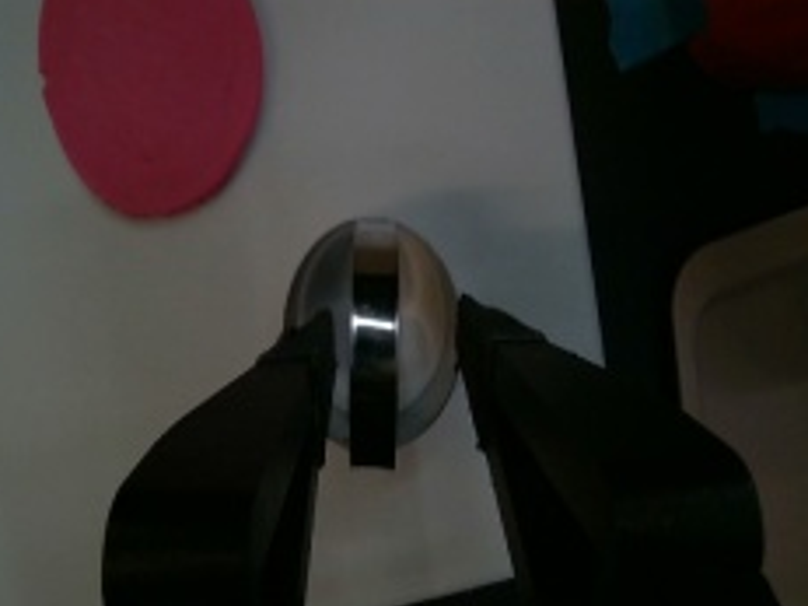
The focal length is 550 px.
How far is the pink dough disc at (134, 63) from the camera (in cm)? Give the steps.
Real size: about 7.9 cm
Opposite edges: (40, 63), (264, 63)
Size in the image = 264 - 40 = 224 px
Distance from the camera = focal length * real size / size in the image = 550 * 7.9 / 224 = 19.4 cm
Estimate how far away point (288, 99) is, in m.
0.195
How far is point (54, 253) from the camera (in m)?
0.196
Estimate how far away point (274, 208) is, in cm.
19.5
